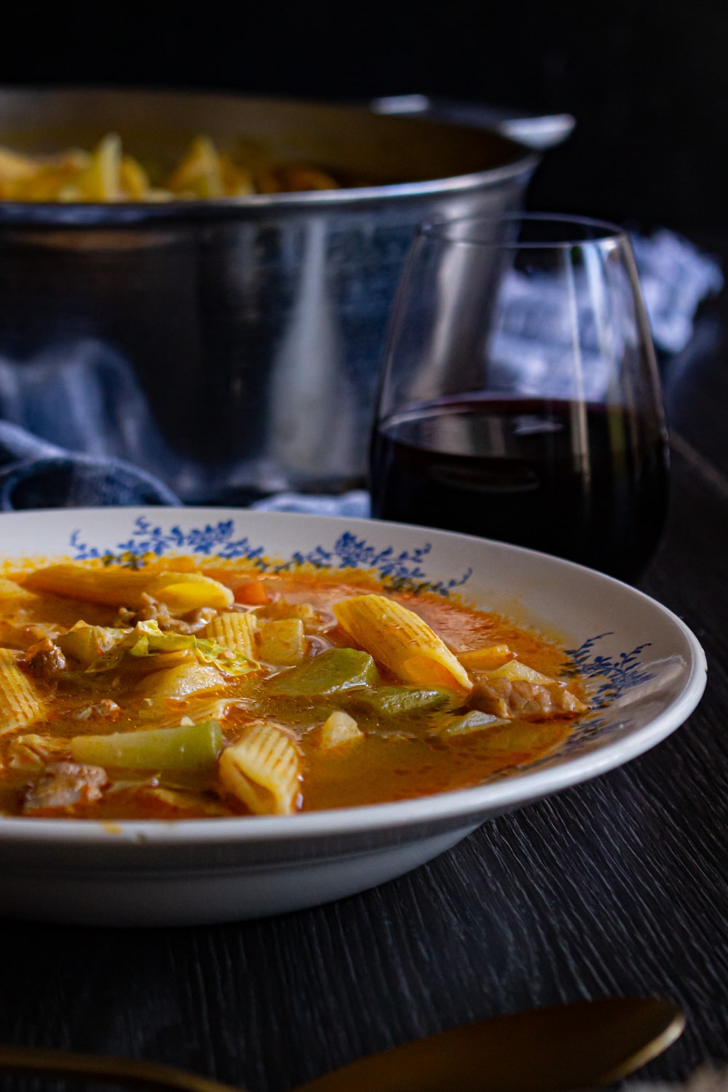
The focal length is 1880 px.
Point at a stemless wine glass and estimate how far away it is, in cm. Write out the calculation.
Position in the image: (525, 391)
Endpoints: (483, 218), (564, 555)
Size in the image = √((564 - 483)² + (555 - 218)²) = 347 px
Actual size ≈ 9.6 cm
Distance = focal length × actual size / size in the image = 1880 × 9.6 / 347 = 52.0 cm
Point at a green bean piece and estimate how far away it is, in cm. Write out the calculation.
Position in the image: (153, 748)
Endpoints: (71, 753), (222, 744)
Size in the image = √((222 - 71)² + (753 - 744)²) = 151 px
Actual size ≈ 3.1 cm
Distance = focal length × actual size / size in the image = 1880 × 3.1 / 151 = 38.6 cm
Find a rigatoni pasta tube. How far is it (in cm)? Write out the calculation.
Position in the image: (132, 587)
Endpoints: (28, 578), (231, 595)
Size in the image = √((231 - 28)² + (595 - 578)²) = 204 px
Actual size ≈ 5.1 cm
Distance = focal length × actual size / size in the image = 1880 × 5.1 / 204 = 47.0 cm
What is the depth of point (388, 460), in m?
0.529
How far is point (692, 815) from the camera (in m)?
0.433
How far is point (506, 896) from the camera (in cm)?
39.6
